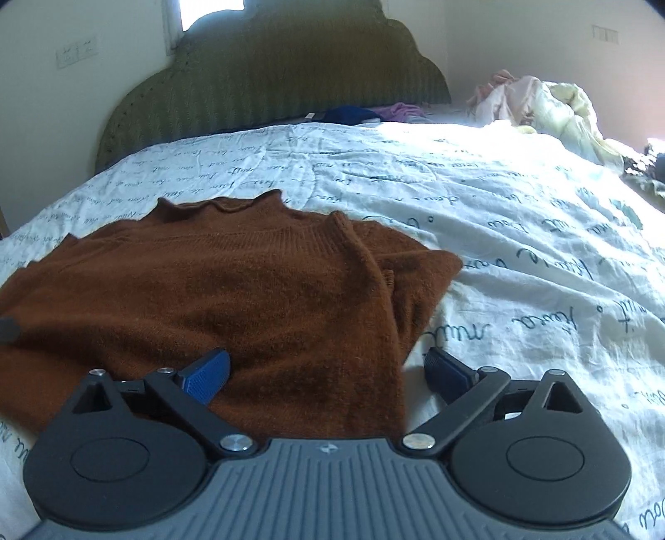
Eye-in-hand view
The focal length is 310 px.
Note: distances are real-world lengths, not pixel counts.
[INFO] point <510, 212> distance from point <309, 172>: 0.275 m
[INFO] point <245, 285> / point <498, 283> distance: 0.162 m
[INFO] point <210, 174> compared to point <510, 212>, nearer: Point <510, 212>
